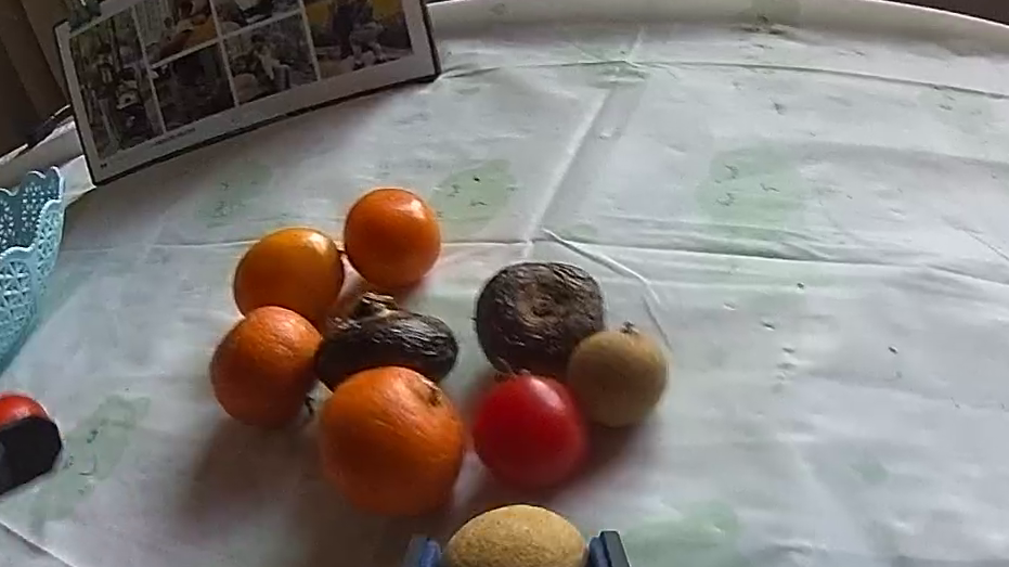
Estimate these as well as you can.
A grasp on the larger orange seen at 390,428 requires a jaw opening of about 3.6cm.
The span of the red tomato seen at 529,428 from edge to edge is 2.7cm.
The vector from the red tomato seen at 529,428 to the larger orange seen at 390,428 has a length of 3.3cm.
